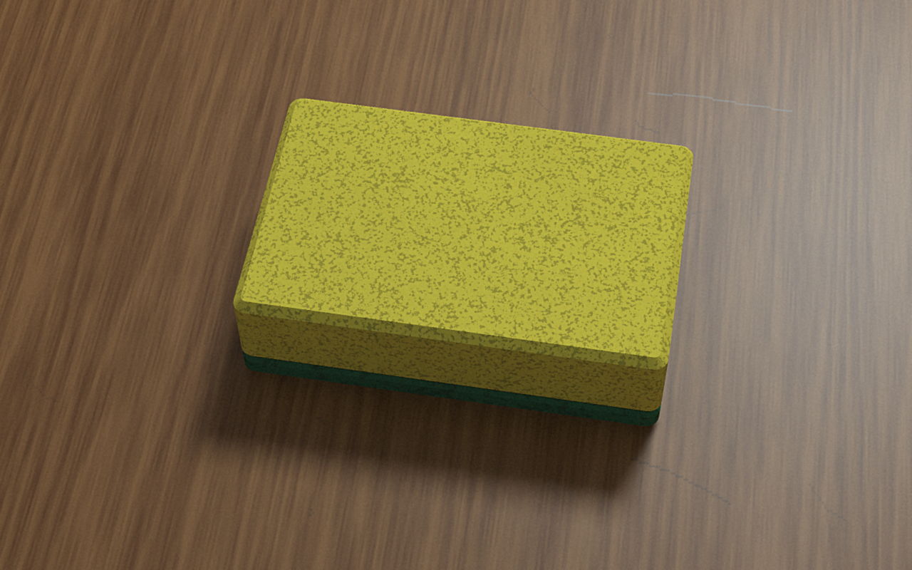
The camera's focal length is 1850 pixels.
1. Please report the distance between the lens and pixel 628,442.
0.442 m
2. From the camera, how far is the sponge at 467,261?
0.438 m
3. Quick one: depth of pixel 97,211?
0.483 m
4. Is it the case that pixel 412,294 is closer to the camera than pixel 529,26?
yes
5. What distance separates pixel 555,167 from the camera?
0.454 m
